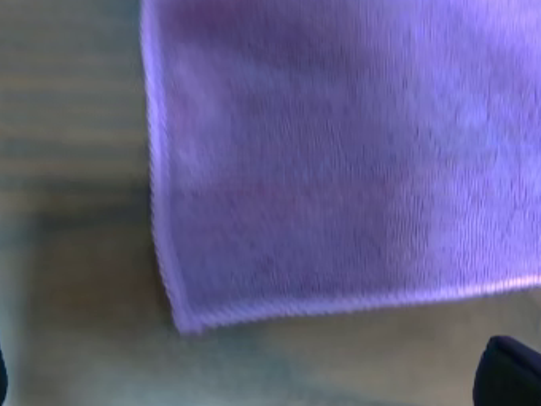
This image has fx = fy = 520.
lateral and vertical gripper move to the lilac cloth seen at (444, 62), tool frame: right by 6.7 cm, then up by 3.3 cm
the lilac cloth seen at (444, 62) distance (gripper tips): 11.9 cm
